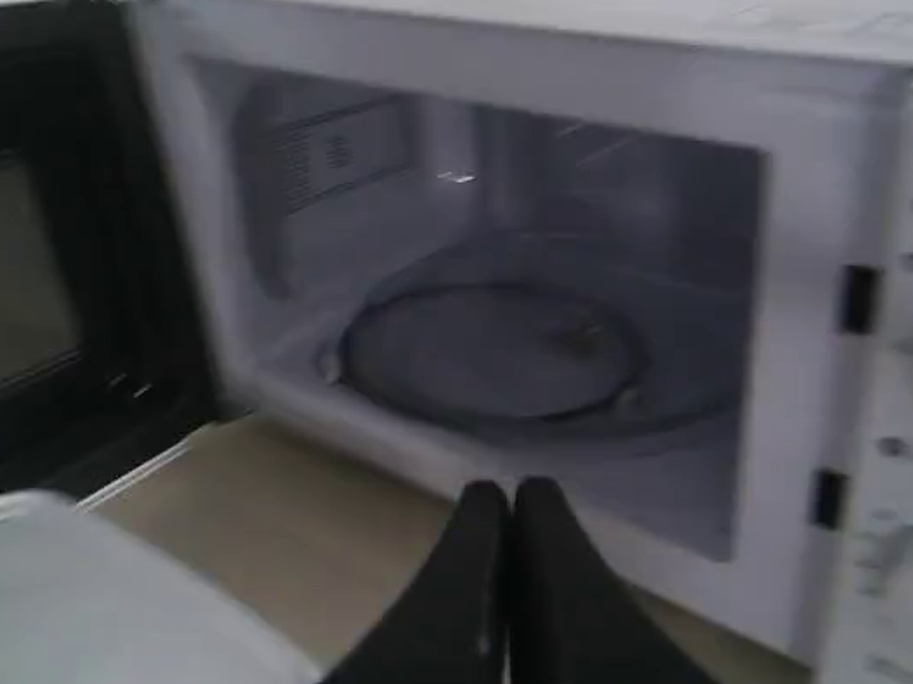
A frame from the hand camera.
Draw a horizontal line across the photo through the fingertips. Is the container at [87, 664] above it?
no

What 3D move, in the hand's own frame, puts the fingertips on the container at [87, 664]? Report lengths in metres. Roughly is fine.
left: 0.14 m, down: 0.14 m, forward: 0.13 m

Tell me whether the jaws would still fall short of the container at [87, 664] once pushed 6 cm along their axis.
yes

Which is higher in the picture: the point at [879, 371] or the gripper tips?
the point at [879, 371]

